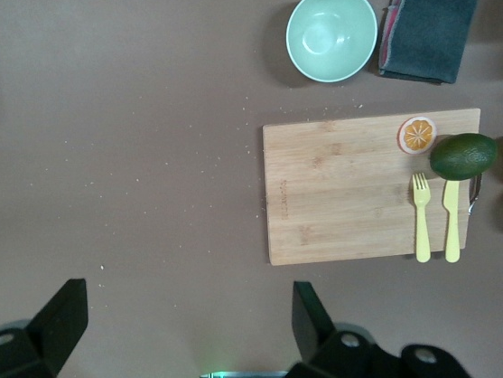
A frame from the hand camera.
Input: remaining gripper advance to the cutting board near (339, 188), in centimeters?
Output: 38.5 centimeters
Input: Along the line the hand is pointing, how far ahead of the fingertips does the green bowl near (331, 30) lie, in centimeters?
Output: 34.9 centimeters
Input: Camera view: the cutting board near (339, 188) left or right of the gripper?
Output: right
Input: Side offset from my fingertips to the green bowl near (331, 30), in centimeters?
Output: right: 17.6 centimeters
